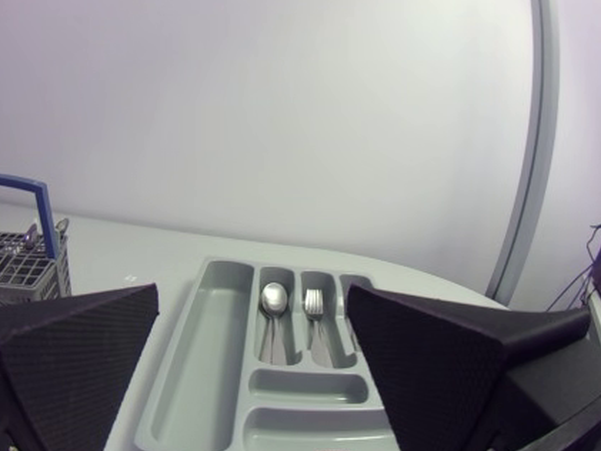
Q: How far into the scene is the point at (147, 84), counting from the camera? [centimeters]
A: 66.0 centimeters.
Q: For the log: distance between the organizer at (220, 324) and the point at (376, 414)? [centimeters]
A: 25.6 centimeters.
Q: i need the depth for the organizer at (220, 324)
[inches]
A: 17.5 inches.
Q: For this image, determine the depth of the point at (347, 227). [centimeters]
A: 81.8 centimeters.
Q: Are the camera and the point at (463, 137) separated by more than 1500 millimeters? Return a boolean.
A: False
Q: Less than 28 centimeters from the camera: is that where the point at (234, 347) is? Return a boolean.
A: False
